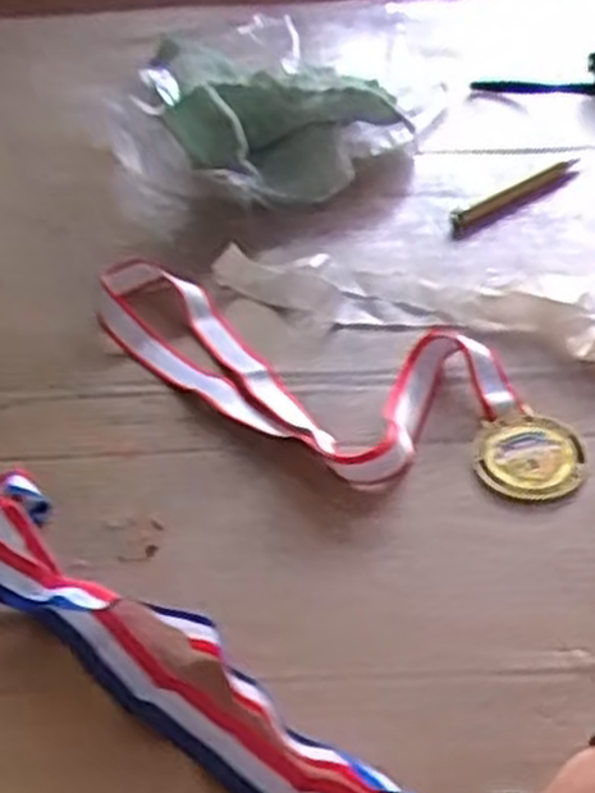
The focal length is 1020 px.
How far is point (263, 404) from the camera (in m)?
0.58
